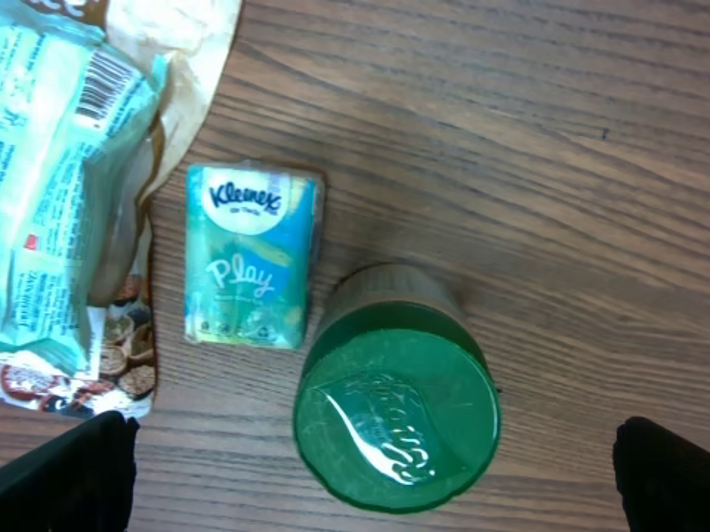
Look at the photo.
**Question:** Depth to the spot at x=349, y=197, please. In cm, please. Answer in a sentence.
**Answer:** It's about 21.6 centimeters away.

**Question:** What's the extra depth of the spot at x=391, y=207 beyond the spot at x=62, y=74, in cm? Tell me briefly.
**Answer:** Roughly 4.5 centimeters.

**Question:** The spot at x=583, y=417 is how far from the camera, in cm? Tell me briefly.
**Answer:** Close to 23.5 centimeters.

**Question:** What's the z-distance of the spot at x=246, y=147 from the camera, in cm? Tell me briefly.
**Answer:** 21.3 centimeters or so.

